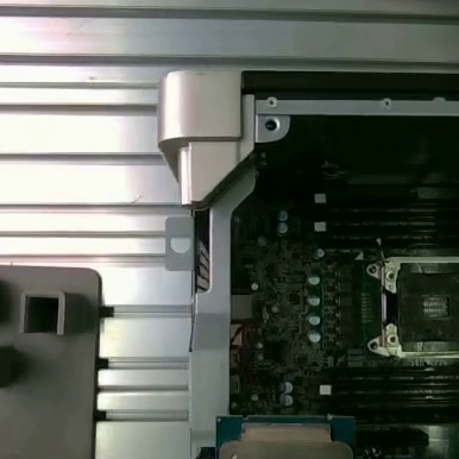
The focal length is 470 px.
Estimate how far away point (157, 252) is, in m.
0.365
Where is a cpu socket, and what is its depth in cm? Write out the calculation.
Pixel: (437, 297)
Opposite edges: (431, 257), (431, 357)
Span in the image = 357 - 257 = 100 px
Real span: about 7.4 cm
Distance from the camera = focal length * real span / span in the image = 470 * 7.4 / 100 = 34.8 cm
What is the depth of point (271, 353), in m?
0.345
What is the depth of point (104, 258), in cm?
36.4
